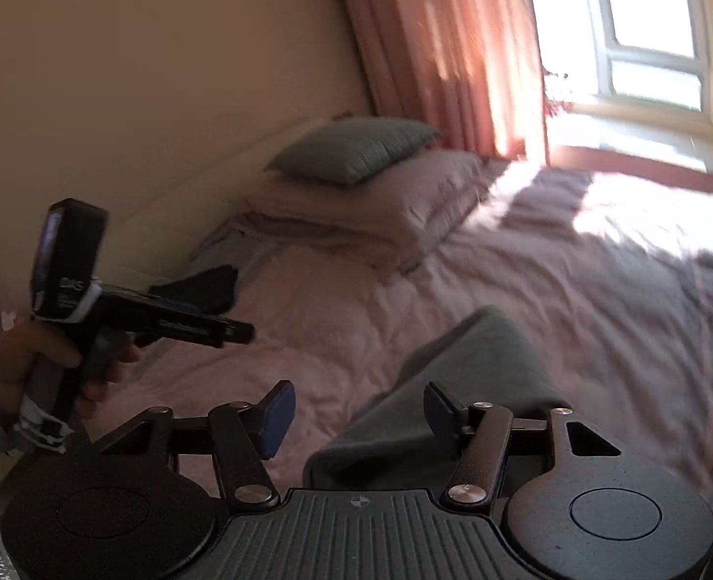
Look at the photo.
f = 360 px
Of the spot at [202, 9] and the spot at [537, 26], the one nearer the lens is the spot at [202, 9].
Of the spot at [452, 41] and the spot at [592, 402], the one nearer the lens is the spot at [592, 402].
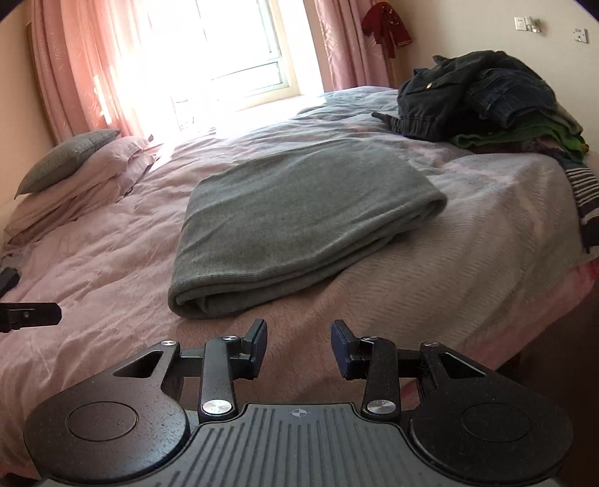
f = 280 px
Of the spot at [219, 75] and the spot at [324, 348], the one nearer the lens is the spot at [324, 348].
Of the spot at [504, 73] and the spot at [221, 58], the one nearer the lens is the spot at [504, 73].
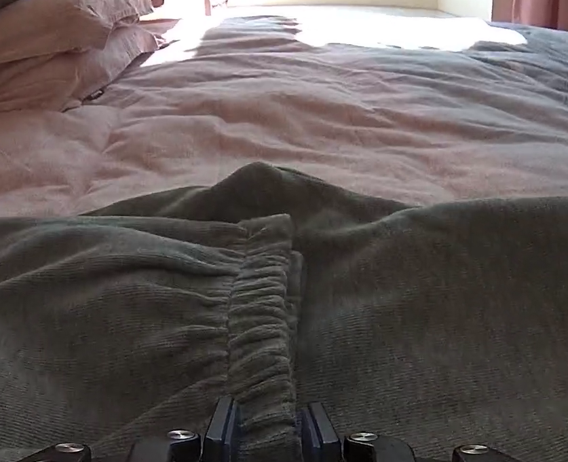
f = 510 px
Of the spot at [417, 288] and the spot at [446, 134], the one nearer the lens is the spot at [417, 288].
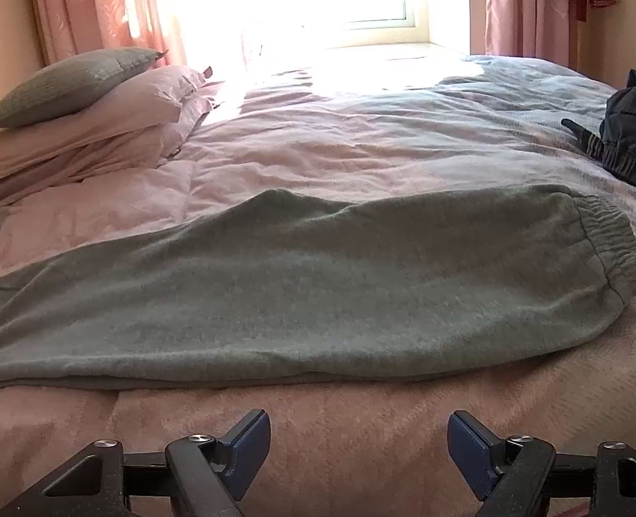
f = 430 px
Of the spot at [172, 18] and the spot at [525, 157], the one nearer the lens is the spot at [525, 157].
